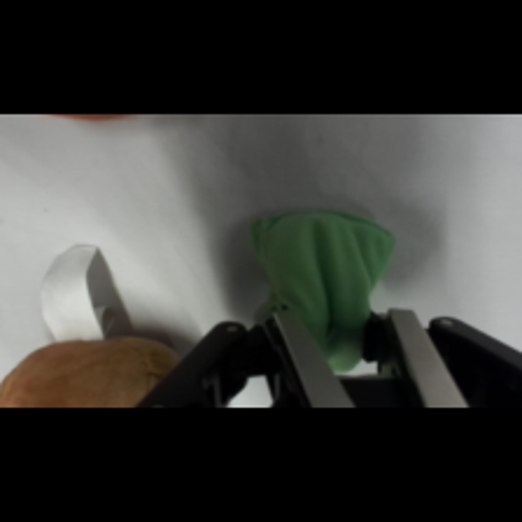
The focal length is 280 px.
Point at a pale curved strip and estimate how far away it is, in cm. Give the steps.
Position in the image: (78, 292)
Opposite edges: (60, 254), (94, 338)
Size in pixels = √((94 - 60)² + (338 - 254)²) = 91 px
True size ≈ 4.9 cm
Distance from the camera = focal length × true size / size in pixels = 280 × 4.9 / 91 = 15.1 cm
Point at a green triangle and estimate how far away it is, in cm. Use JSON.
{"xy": [327, 280], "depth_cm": 12.8}
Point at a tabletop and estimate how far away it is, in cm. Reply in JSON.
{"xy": [175, 187], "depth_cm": 14.6}
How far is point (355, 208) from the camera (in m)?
0.150
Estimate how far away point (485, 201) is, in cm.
14.9
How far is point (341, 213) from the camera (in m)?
0.151
